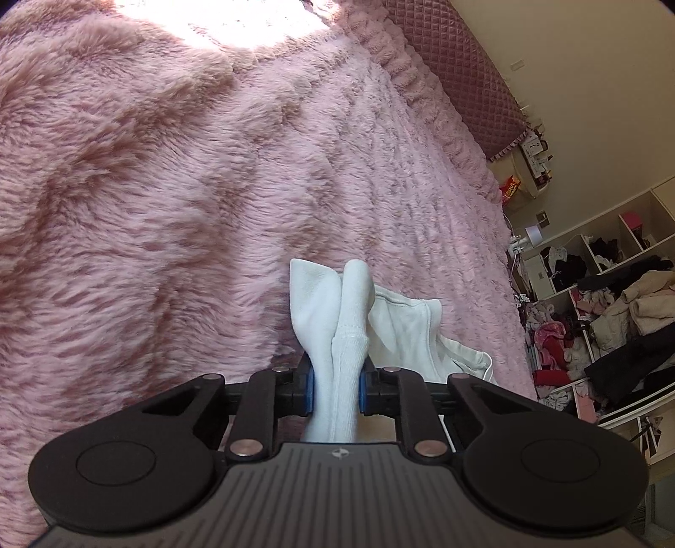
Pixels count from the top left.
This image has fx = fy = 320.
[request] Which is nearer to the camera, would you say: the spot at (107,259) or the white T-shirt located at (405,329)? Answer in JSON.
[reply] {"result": "spot at (107,259)"}
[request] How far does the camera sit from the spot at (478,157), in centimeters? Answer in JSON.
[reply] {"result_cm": 130.1}
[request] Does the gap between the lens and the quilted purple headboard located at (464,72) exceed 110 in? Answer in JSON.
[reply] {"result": false}
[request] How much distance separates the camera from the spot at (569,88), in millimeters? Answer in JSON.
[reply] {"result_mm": 1395}
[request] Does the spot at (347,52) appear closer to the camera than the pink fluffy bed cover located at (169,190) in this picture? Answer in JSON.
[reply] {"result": false}
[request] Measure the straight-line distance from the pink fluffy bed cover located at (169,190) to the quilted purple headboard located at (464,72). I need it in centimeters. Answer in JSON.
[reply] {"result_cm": 177.3}
